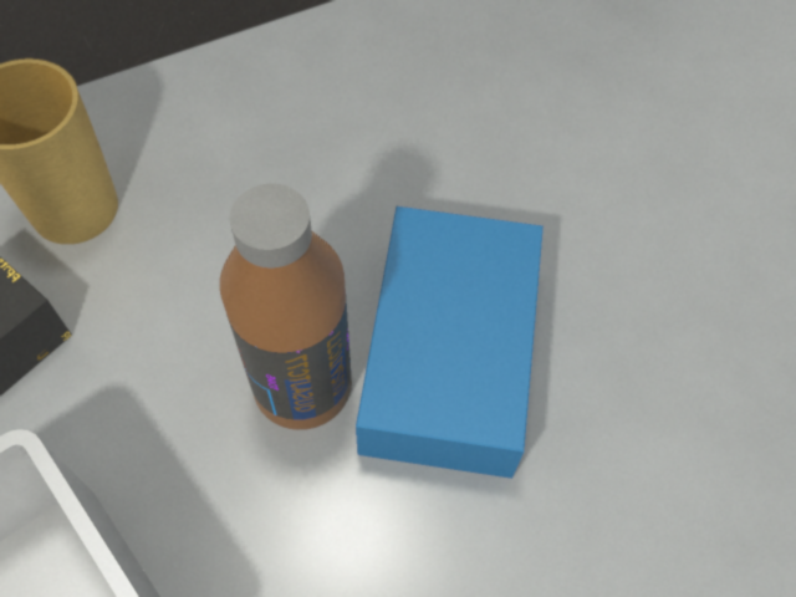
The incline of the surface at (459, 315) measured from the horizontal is 0 deg.
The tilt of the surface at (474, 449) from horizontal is 89 deg.
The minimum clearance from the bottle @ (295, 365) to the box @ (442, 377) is 0.4 in.
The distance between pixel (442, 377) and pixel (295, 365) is 3.1 in.
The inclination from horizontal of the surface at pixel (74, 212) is 87 deg.
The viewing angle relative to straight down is 29 deg.
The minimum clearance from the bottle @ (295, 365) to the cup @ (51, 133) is 4.9 in.
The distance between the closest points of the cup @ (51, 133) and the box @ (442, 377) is 6.4 in.
